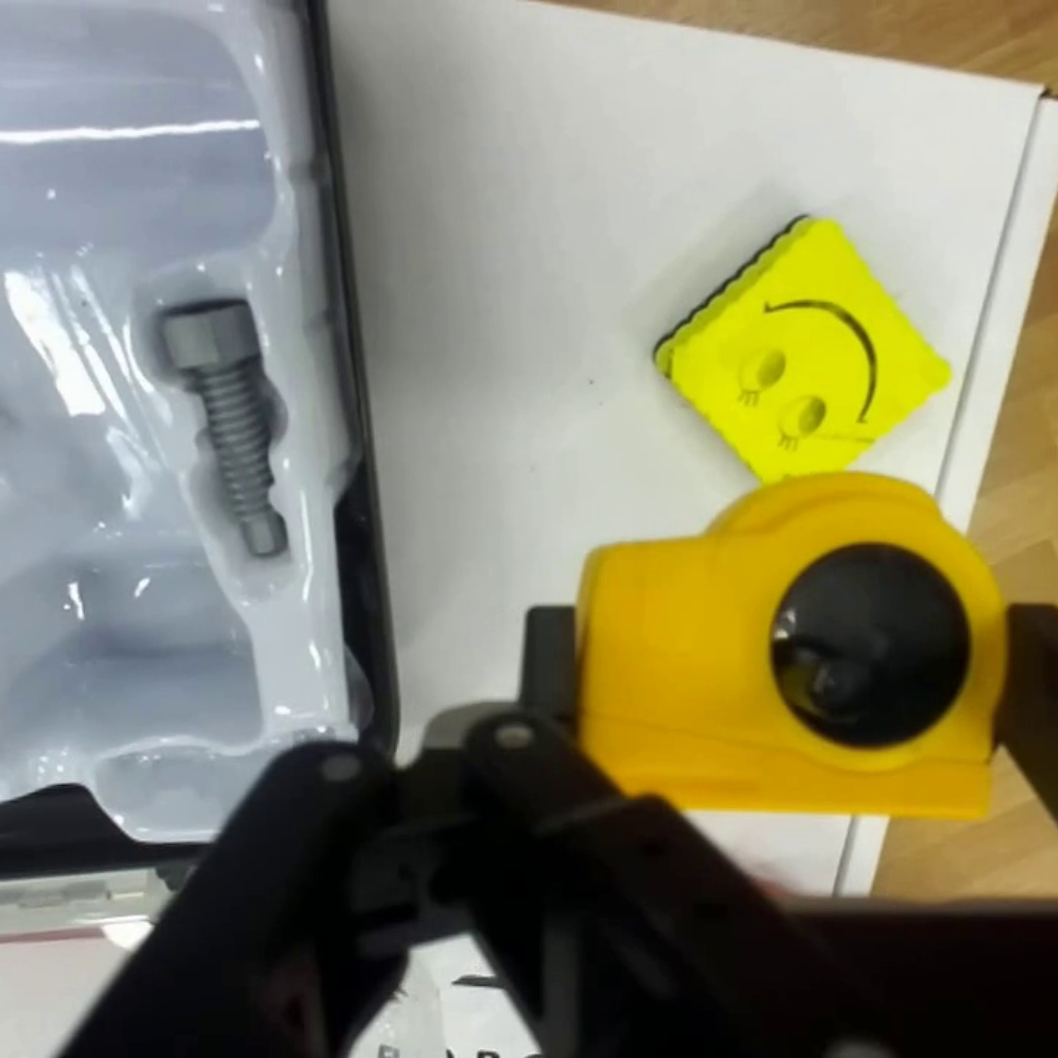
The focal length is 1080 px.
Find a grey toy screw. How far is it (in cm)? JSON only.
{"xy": [209, 332], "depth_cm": 21.2}
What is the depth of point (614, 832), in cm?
9.7
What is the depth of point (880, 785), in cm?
16.2
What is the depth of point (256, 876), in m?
0.097
